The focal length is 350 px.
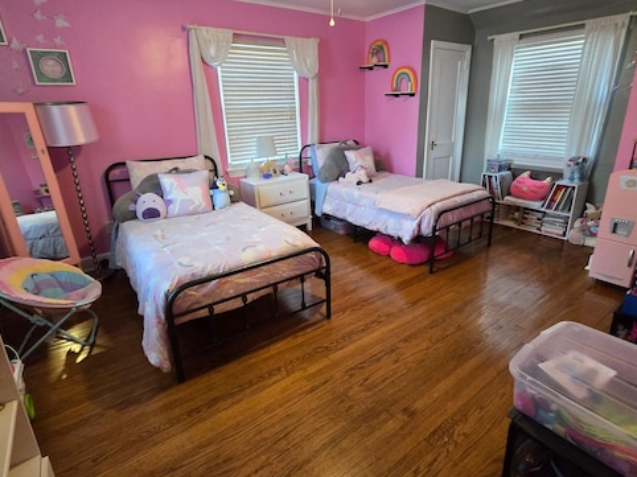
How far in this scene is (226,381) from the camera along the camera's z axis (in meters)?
2.10

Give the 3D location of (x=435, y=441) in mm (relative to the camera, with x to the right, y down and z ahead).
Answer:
(562, 963, 1669)

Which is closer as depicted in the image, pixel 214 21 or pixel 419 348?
pixel 419 348

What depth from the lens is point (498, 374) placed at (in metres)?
2.03

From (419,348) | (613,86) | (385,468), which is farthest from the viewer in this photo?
(613,86)

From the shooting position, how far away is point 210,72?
3699 mm

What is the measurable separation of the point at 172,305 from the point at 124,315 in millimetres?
1107

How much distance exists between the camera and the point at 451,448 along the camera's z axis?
163 centimetres

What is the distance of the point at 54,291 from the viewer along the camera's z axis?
2309 mm

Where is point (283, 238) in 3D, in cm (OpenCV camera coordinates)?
(-24, -1, 247)

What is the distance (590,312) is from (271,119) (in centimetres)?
370

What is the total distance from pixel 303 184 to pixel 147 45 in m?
2.03

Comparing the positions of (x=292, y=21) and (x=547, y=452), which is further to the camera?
(x=292, y=21)

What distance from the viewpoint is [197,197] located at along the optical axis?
3.18m

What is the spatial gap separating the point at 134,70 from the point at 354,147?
2.53 m

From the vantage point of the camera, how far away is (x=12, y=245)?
109 inches

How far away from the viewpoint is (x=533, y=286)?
2.94 meters

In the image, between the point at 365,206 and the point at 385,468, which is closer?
the point at 385,468

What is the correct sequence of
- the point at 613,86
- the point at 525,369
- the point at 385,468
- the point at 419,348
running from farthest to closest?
the point at 613,86 → the point at 419,348 → the point at 385,468 → the point at 525,369

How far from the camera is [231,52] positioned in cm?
375

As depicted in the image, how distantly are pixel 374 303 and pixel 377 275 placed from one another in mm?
488

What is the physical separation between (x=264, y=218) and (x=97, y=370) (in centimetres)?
151

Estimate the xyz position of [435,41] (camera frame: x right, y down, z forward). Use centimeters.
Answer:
(145, -244, 413)
